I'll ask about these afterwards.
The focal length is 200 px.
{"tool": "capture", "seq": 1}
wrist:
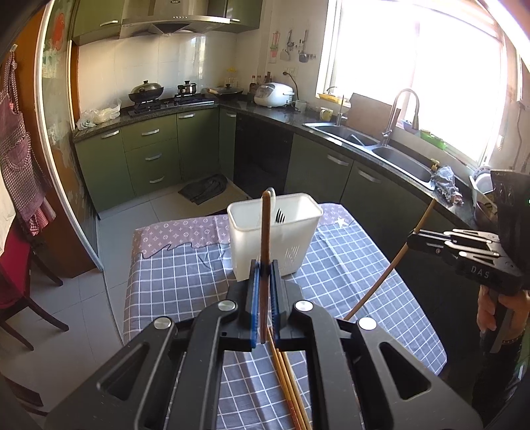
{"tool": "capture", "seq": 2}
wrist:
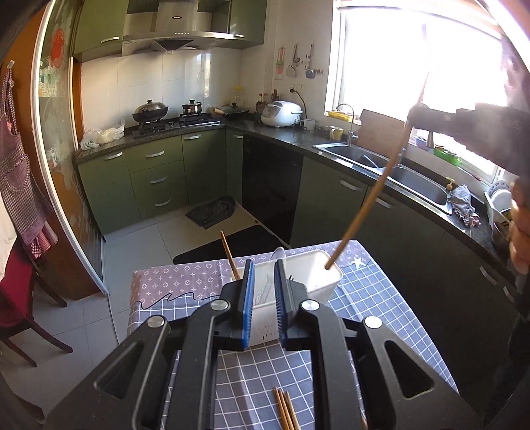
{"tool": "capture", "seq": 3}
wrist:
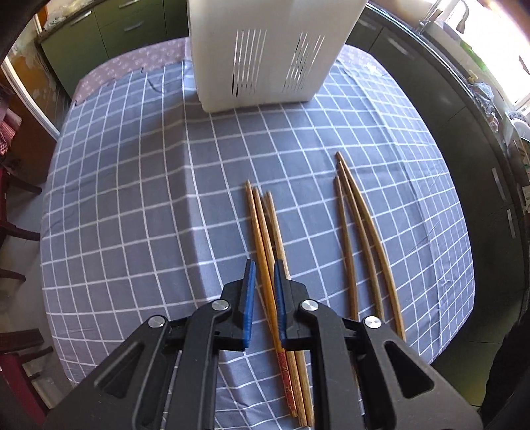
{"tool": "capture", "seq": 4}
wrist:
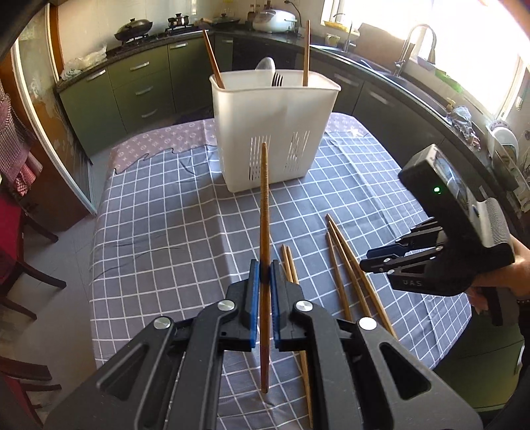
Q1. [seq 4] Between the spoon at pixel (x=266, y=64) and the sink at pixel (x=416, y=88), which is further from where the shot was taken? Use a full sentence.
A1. Of the pair the sink at pixel (x=416, y=88) and the spoon at pixel (x=266, y=64), the one farther out is the sink.

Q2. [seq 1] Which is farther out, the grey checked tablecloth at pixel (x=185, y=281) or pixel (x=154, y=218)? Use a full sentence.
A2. Between the grey checked tablecloth at pixel (x=185, y=281) and pixel (x=154, y=218), the one lying at greater depth is pixel (x=154, y=218).

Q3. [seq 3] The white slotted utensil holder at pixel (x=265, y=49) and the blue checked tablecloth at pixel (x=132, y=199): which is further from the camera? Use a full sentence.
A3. Depth comparison of the white slotted utensil holder at pixel (x=265, y=49) and the blue checked tablecloth at pixel (x=132, y=199): the farther is the blue checked tablecloth.

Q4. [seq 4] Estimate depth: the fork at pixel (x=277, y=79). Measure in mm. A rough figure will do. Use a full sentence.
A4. The range from the camera to the fork at pixel (x=277, y=79) is 192 mm.

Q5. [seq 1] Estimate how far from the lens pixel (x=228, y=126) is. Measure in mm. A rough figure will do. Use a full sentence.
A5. The camera depth at pixel (x=228, y=126) is 1561 mm.

